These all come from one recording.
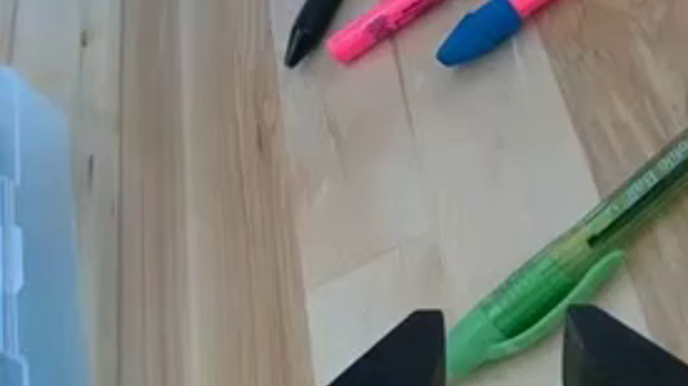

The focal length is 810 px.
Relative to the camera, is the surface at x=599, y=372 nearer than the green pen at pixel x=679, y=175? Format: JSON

{"value": true}

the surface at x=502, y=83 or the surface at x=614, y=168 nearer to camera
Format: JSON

{"value": "surface at x=614, y=168"}

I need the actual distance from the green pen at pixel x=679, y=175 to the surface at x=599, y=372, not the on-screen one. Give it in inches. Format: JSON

{"value_in": 3.9}

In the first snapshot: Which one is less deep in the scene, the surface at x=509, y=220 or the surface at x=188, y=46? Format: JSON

{"value": "surface at x=509, y=220"}

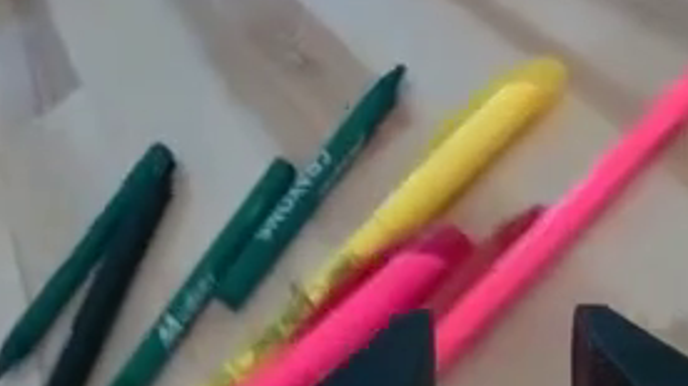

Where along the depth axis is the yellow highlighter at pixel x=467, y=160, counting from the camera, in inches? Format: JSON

{"value_in": 8.0}

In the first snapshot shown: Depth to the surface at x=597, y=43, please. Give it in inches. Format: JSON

{"value_in": 7.9}

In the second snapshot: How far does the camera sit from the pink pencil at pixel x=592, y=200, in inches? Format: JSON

{"value_in": 7.0}

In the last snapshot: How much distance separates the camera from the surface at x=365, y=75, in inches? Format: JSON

{"value_in": 10.2}

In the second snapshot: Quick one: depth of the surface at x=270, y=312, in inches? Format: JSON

{"value_in": 8.4}

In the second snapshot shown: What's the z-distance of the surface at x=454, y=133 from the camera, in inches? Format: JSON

{"value_in": 8.2}

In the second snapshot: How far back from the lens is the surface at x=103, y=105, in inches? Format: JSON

{"value_in": 13.0}

